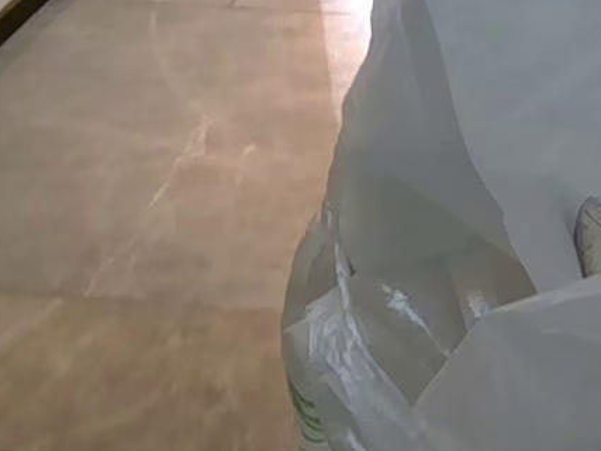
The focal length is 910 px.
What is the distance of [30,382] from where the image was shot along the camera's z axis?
1137mm

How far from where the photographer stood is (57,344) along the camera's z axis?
1.18 m

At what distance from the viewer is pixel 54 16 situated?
1.92 metres

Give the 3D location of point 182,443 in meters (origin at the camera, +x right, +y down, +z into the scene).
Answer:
(-0.125, 0.239, 1.031)

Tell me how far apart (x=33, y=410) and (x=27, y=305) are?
7.32 inches

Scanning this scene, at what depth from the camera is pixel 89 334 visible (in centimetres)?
118.7

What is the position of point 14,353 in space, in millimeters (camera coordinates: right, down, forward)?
(-336, 156, 1181)

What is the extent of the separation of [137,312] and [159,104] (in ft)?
1.66

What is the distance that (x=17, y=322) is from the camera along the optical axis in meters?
1.22

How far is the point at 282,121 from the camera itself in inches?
60.31

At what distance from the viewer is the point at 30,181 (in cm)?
147.0

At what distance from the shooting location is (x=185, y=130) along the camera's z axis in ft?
5.04

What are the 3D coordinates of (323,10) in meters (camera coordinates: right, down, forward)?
(0.051, -0.419, 1.839)

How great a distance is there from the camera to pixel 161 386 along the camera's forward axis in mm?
1101
